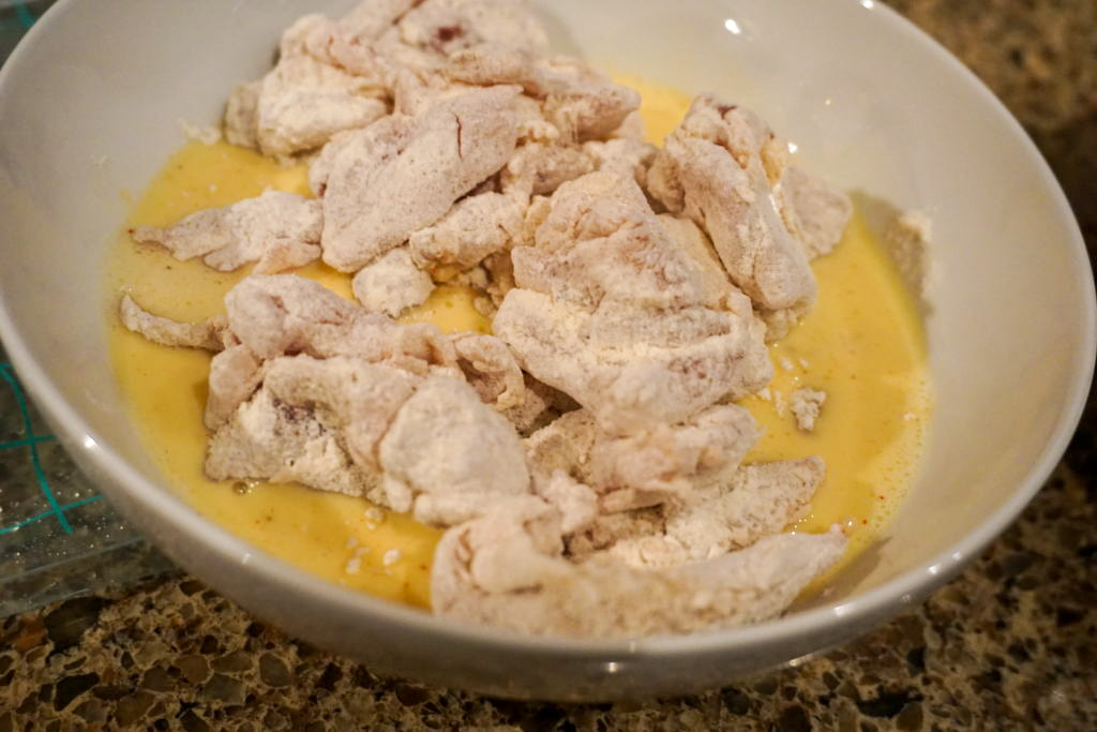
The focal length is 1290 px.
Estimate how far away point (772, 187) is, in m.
0.354
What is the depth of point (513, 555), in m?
0.261
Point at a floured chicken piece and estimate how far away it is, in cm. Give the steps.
Location: (612, 589)
Endpoints: (431, 577), (836, 559)
Size in pixels = √((836 − 431)² + (577 − 559)²) = 405 px
Real size ≈ 8.2 cm
Distance = focal length × real size / size in pixels = 1290 × 8.2 / 405 = 26.1 cm
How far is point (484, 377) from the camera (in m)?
0.309
